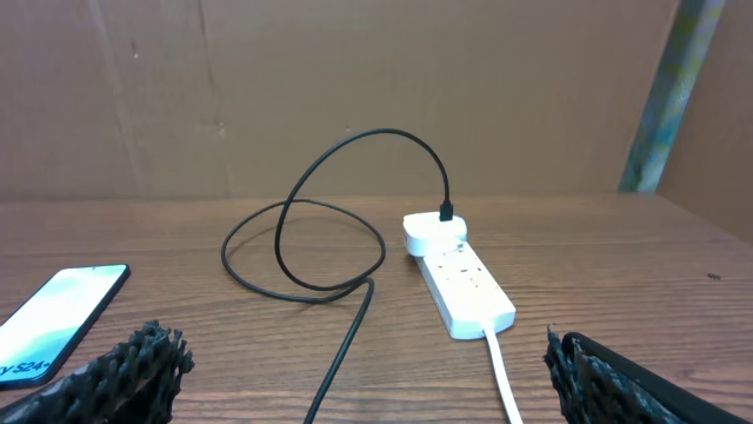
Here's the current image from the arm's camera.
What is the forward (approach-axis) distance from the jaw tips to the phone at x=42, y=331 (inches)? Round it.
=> 7 in or so.
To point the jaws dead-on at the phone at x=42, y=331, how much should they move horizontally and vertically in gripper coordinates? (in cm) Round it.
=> The gripper should go 29 cm left and 17 cm down.
